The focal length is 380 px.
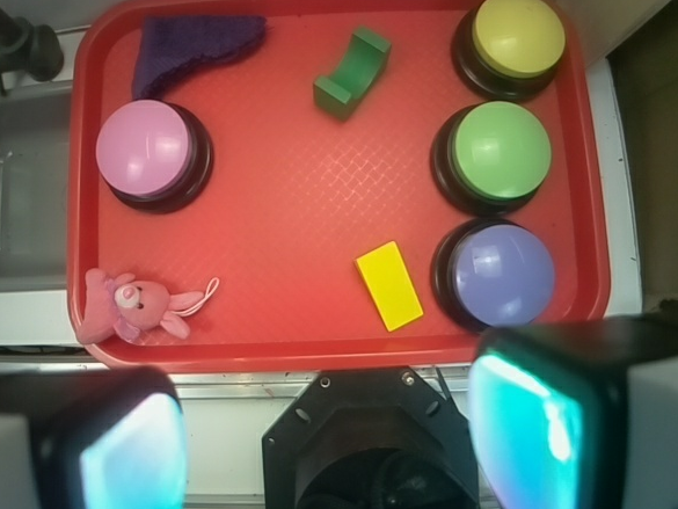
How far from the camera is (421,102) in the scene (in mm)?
307

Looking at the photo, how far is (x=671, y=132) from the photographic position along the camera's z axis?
0.283 m

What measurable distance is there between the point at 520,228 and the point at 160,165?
0.853 ft

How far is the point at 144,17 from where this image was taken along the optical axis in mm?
294

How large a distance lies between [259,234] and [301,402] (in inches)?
5.05

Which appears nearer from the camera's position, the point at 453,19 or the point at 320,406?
the point at 320,406

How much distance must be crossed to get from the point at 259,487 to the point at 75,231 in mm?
238

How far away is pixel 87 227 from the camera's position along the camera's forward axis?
0.923 feet

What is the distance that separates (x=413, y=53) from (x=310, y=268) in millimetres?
196

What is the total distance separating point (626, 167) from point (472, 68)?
0.530 ft

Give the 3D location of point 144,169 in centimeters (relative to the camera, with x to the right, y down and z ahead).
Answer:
(-13.9, -6.0, 26.6)

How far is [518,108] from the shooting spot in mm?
274

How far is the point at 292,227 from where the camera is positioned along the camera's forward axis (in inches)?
11.60

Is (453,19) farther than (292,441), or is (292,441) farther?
(453,19)

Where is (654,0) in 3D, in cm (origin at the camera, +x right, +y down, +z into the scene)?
(21.8, -17.5, 23.2)

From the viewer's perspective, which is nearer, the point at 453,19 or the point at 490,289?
the point at 490,289

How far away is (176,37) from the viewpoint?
0.952 ft

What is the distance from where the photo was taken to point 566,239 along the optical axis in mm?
304

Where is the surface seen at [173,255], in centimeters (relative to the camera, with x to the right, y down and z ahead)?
(-12.7, 0.1, 28.9)

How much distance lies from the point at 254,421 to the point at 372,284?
0.447ft

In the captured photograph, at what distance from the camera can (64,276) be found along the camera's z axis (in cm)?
28.5
